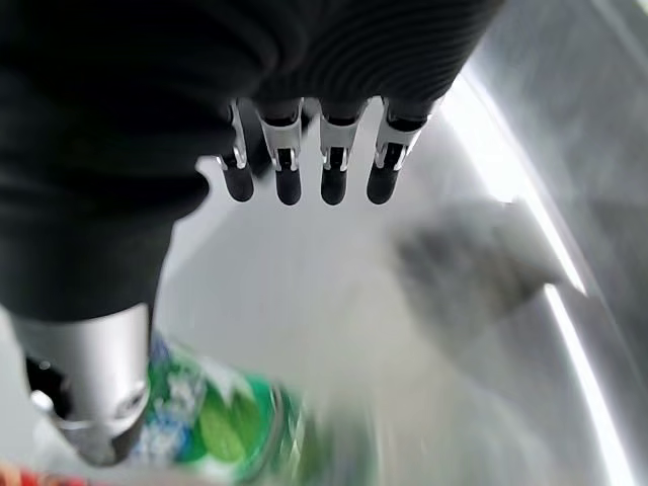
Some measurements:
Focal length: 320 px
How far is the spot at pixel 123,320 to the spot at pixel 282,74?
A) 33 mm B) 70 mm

B) 70 mm

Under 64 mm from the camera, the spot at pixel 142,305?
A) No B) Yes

A) No

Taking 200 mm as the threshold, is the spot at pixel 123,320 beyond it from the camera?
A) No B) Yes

A) No

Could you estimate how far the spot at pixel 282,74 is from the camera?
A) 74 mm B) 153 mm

A) 74 mm

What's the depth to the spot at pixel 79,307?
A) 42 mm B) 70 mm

B) 70 mm

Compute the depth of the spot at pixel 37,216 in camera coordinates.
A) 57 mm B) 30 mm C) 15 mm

A) 57 mm

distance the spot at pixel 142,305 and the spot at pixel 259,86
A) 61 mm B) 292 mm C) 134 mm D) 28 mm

A) 61 mm

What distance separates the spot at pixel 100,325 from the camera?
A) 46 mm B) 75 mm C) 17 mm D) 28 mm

B) 75 mm

